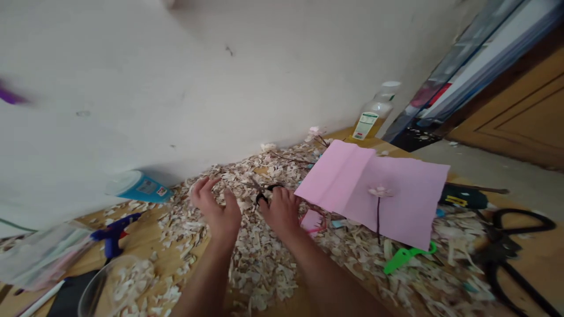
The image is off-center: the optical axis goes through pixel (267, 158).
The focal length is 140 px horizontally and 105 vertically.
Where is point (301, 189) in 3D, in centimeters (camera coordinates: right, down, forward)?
(8.4, 10.2, 34.1)

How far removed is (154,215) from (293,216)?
1.434ft

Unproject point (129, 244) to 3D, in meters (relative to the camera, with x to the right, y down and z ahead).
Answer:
(-0.380, 0.317, 0.386)

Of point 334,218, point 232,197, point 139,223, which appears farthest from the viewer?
point 139,223

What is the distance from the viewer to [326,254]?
28.7 centimetres

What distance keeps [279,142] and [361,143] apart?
0.982 ft

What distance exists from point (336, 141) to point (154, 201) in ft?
1.98

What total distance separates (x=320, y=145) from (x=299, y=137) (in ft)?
0.29

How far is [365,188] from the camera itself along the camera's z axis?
33.8cm

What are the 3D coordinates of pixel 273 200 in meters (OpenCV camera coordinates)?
(0.015, 0.135, 0.336)

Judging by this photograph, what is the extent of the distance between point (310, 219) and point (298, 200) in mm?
61

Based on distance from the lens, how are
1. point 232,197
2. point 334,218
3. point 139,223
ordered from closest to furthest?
point 232,197 → point 334,218 → point 139,223

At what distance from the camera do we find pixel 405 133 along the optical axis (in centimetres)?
141.1

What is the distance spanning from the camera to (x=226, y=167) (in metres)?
0.53

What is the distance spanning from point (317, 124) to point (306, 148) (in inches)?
4.87

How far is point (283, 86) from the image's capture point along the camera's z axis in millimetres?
445

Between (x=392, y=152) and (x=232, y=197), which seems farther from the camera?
(x=392, y=152)

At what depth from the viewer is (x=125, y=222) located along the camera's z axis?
1.267 feet

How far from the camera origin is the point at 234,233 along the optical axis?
251 millimetres

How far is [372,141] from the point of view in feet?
1.64

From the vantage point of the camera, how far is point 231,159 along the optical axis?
521mm

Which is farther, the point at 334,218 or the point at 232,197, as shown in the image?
the point at 334,218

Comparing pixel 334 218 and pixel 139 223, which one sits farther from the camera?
pixel 139 223
